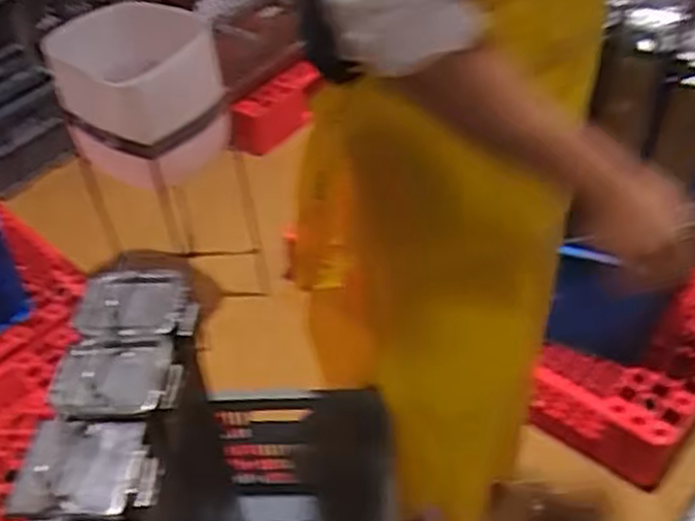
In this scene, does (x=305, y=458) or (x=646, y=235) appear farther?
(x=305, y=458)

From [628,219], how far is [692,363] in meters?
0.927

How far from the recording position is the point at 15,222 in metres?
1.786

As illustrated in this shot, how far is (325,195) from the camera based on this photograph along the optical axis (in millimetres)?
1184

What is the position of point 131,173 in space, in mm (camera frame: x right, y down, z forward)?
(-432, -174, 1561)

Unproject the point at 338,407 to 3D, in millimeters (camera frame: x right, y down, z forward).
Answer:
(-15, 229, 1228)

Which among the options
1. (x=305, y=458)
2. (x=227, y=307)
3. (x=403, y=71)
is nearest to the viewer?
(x=403, y=71)

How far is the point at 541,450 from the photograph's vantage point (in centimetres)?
157.2

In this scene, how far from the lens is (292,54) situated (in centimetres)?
224.8

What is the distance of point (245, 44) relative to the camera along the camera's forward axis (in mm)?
2414

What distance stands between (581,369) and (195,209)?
884 millimetres

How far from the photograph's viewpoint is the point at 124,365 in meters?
0.837

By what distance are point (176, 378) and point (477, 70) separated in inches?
17.25

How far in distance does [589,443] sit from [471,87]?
1.064 m

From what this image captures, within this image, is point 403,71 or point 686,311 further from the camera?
point 686,311

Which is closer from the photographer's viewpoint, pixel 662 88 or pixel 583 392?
pixel 662 88

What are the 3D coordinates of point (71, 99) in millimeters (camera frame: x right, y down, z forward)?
(-492, -287, 1392)

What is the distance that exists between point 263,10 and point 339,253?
1350 mm

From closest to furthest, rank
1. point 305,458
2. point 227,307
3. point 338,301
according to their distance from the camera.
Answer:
point 305,458 < point 338,301 < point 227,307

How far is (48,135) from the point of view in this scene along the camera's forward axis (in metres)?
2.117

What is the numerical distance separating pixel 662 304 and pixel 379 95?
1.106 m

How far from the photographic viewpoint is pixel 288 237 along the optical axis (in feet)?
6.177

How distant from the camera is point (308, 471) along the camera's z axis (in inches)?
51.67
